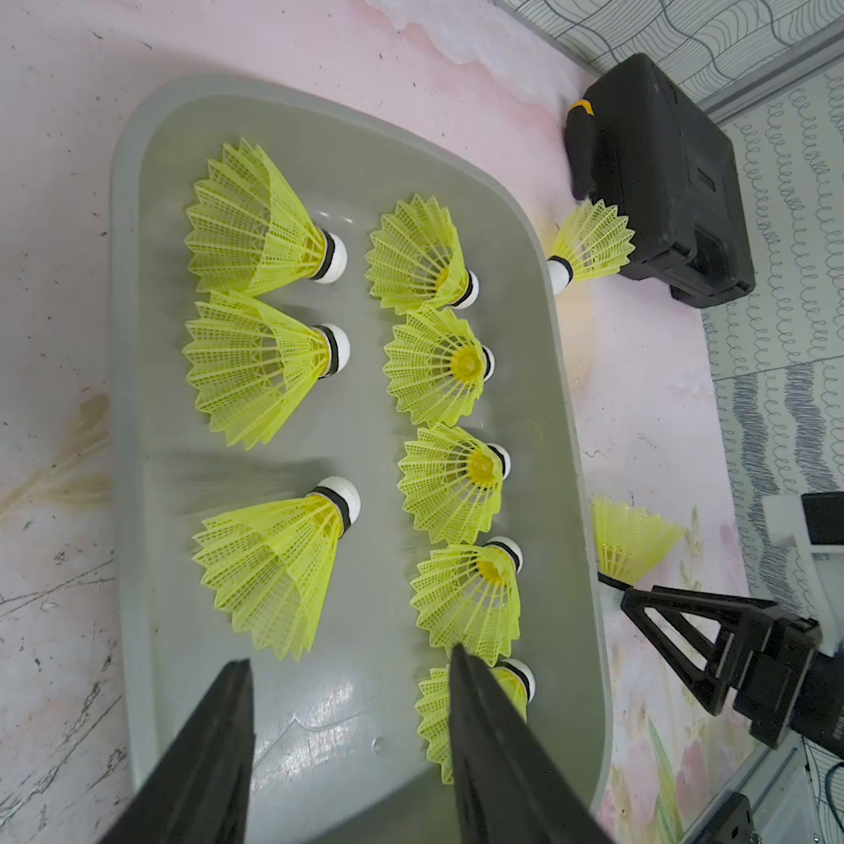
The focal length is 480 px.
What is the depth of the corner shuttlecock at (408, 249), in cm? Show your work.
Physical span ≈ 6.0 cm
Edges: (393, 213), (432, 305)
Span in the image = sqrt((432 - 393)^2 + (305 - 213)^2) = 100 px
Depth = focal length * physical span / span in the image = 480 * 6.0 / 100 = 28.8 cm
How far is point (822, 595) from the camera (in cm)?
30.0
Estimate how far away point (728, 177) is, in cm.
54.2
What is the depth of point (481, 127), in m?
0.39
